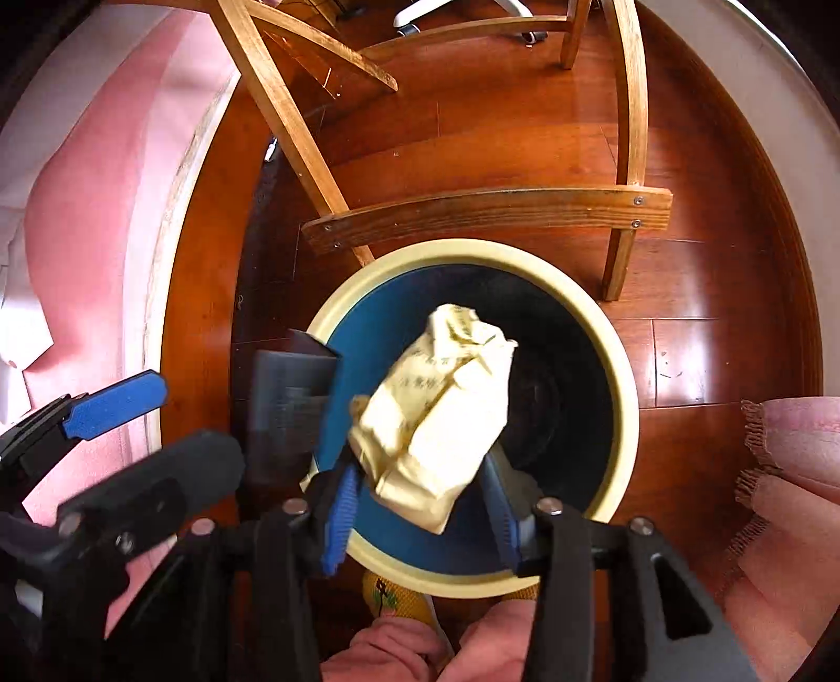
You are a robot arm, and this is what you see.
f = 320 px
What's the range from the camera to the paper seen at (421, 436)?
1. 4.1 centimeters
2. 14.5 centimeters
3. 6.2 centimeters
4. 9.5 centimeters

4. 9.5 centimeters

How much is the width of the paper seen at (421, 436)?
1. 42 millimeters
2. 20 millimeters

1. 42 millimeters

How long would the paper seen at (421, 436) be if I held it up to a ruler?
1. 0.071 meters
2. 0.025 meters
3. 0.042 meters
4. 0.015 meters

1. 0.071 meters

